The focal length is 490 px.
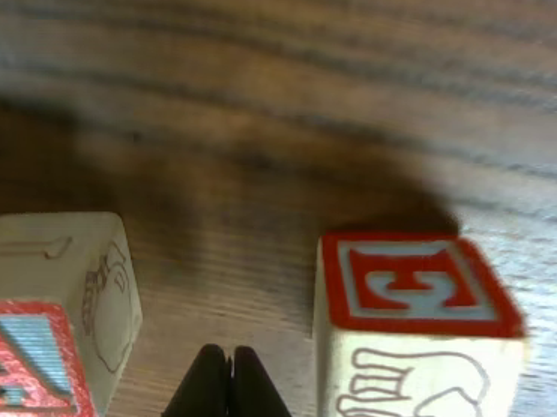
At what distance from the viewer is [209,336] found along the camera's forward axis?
0.121 m

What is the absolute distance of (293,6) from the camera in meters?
0.086

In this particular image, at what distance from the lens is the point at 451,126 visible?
0.096 meters

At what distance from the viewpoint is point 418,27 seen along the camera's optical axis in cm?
8.8

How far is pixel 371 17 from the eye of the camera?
8.7 cm

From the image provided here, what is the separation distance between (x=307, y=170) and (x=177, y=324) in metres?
0.051

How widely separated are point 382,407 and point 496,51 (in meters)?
0.066

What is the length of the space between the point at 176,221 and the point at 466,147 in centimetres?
6.1

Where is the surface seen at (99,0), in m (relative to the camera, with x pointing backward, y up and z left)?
(-0.085, 0.038, 0.033)

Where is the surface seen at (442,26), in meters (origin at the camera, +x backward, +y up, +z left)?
(-0.088, 0.032, -0.029)

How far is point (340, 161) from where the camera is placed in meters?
0.100

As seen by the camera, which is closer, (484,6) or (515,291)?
(484,6)

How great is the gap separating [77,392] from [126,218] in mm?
37

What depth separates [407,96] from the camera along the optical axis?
94mm

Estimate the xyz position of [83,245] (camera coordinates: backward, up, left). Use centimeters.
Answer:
(-9.2, -0.7, 3.8)

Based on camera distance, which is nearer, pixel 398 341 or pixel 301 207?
pixel 398 341

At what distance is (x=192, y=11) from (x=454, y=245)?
0.226ft

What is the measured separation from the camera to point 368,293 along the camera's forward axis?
89 mm

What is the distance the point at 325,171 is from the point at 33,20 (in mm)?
64

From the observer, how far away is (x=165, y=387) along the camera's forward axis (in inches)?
5.07
